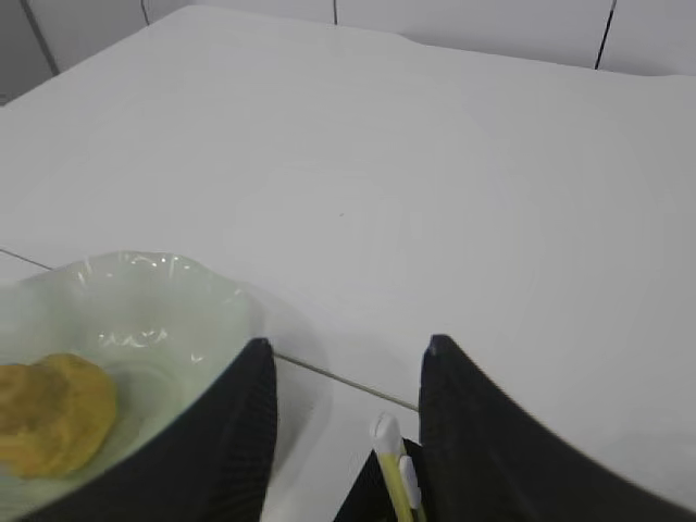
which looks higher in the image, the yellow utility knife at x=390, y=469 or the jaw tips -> the jaw tips
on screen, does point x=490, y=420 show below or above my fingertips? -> below
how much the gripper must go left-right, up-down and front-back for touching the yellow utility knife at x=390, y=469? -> 2.1 centimetres right, 11.1 centimetres down, 6.8 centimetres forward
